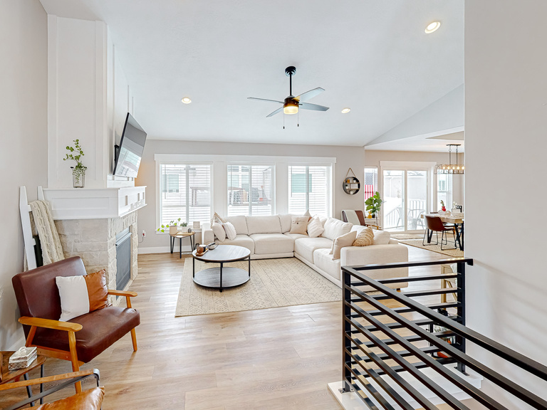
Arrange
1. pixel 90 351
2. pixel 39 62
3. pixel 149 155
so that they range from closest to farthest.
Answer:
pixel 90 351, pixel 39 62, pixel 149 155

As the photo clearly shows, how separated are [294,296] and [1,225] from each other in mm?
3053

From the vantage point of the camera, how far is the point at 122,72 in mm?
3465

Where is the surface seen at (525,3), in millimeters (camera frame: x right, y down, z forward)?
(1227, -993, 1518)

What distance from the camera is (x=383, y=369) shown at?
148 cm

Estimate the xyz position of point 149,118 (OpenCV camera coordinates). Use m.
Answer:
(-2.26, -1.57, 4.84)

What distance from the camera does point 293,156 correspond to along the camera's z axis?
6748 millimetres

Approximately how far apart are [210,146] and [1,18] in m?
4.25

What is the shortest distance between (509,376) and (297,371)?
1.25 m

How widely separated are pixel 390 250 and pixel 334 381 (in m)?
2.31

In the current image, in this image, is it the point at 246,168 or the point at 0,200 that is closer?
the point at 0,200

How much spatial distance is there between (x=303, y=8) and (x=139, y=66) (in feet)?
6.91

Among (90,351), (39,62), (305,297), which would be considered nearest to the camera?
(90,351)

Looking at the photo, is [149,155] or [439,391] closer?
[439,391]

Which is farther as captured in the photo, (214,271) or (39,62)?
(214,271)

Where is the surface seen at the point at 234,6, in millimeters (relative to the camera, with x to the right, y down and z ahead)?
(-397, -1963, 2727)

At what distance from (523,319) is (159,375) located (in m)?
2.28

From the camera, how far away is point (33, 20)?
235cm

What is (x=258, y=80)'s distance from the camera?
403 centimetres

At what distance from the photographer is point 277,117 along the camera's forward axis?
17.4 ft

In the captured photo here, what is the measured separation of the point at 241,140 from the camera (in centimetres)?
622

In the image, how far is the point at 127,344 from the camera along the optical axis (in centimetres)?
238

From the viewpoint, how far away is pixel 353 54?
3750 mm
